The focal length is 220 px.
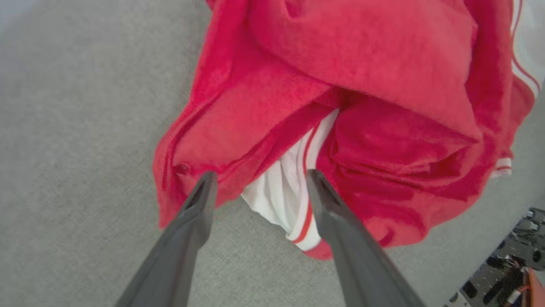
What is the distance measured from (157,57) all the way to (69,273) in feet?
0.697

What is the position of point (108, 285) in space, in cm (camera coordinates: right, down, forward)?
(-14.3, 11.6, 18.8)

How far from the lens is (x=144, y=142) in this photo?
0.196 m

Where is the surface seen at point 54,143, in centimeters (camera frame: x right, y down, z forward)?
(-20.6, -1.0, 19.6)

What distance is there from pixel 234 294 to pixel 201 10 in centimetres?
26.5

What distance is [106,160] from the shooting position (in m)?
0.194

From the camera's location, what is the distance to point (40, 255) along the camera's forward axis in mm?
188

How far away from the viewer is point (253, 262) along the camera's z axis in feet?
0.637

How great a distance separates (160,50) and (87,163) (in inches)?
4.94

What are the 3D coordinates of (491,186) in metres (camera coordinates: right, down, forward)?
(0.216, 0.033, 0.220)

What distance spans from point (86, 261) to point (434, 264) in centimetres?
31.9

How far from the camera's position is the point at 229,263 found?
193mm

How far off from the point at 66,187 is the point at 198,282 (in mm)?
147

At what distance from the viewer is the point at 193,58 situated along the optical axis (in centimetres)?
20.6

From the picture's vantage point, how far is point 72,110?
0.200 meters

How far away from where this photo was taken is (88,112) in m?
0.199

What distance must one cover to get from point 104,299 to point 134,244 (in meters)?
0.056

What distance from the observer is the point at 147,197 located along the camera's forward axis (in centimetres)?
19.2
